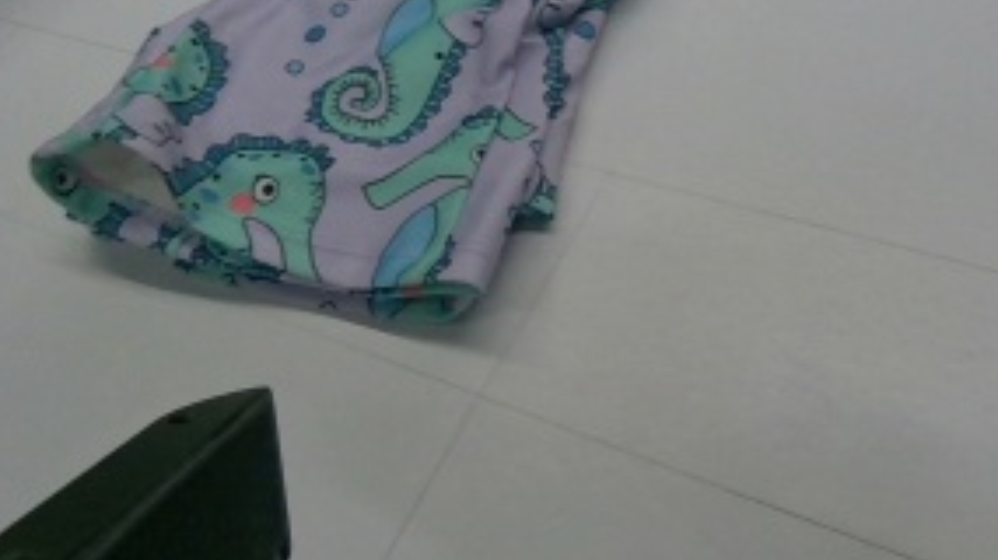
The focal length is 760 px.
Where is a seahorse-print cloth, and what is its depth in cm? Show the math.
Pixel: (320, 148)
Edge pixels: (64, 134), (565, 134)
Span in the image = 565 - 64 = 501 px
Physical span ≈ 15.4 cm
Distance = focal length × physical span / span in the image = 760 × 15.4 / 501 = 23.4 cm
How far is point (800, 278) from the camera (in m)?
0.23
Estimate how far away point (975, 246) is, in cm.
22.6
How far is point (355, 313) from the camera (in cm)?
24.2
